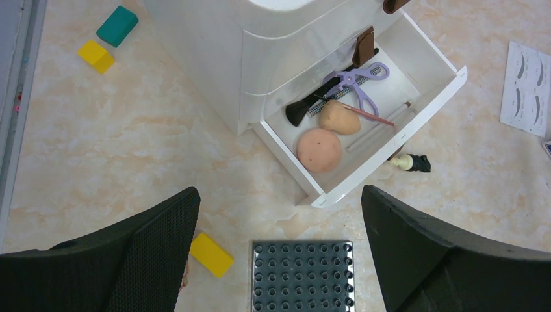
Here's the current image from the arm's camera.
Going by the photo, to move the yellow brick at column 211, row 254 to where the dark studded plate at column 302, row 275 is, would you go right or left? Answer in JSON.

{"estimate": "right"}

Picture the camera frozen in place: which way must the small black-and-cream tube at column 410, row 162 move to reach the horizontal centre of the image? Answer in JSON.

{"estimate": "left"}

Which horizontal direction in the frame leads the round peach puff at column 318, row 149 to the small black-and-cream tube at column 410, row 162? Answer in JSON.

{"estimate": "right"}

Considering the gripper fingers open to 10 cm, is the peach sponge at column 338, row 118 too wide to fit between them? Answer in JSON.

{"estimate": false}

